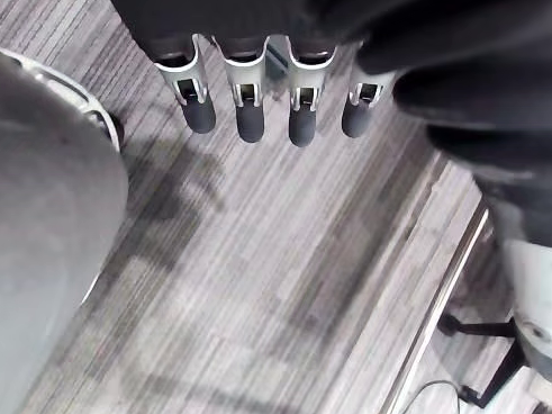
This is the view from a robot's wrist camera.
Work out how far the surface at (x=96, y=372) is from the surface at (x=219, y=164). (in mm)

Somewhere around 427 mm.

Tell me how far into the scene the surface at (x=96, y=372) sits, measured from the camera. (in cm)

Roughly 59.8 cm.

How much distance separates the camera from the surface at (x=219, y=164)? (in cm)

Approximately 65.2 cm.

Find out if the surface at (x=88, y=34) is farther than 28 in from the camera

No.

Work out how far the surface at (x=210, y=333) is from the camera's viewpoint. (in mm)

Roughly 676 mm from the viewpoint.

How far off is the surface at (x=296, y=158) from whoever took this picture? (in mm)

Roughly 713 mm from the viewpoint.

